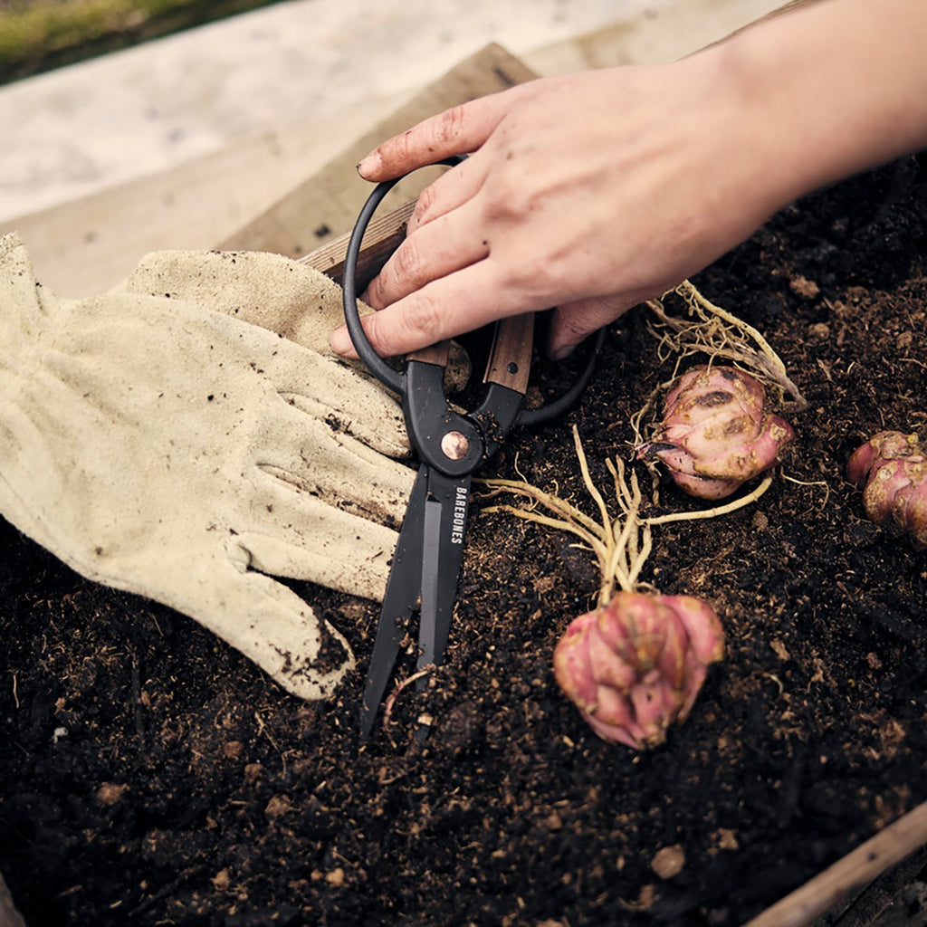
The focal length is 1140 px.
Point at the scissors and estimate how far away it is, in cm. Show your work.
Location: (440, 467)
Edges: (366, 736), (459, 157)
Apparent size = √((459 - 366)² + (736 - 157)²) = 586 px
Real size ≈ 19.6 cm
Depth = focal length · real size / apparent size = 1140 · 19.6 / 586 = 38.1 cm
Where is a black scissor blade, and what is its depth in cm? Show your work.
Location: (396, 602)
Edges: (364, 735), (425, 468)
Apparent size = √((425 - 364)² + (735 - 468)²) = 274 px
Real size ≈ 9.0 cm
Depth = focal length · real size / apparent size = 1140 · 9.0 / 274 = 37.4 cm
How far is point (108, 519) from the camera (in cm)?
36.1
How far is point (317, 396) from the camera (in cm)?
39.2
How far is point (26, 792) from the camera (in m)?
0.366
